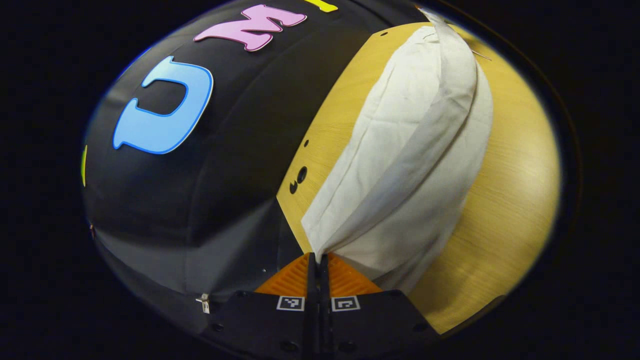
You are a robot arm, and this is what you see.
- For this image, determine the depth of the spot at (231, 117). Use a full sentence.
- The distance between the lens and the spot at (231, 117) is 368 mm.
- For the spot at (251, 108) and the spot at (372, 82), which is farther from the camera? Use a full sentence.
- Seen from the camera, of the spot at (251, 108) and the spot at (372, 82) the further one is the spot at (251, 108).
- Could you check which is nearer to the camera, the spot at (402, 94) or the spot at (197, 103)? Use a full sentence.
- From the camera's viewpoint, the closer of the spot at (402, 94) and the spot at (197, 103) is the spot at (402, 94).
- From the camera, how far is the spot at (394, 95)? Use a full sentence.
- Seen from the camera, the spot at (394, 95) lies at a depth of 239 mm.
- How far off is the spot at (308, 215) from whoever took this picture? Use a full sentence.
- From the lens, the spot at (308, 215) is about 351 mm away.
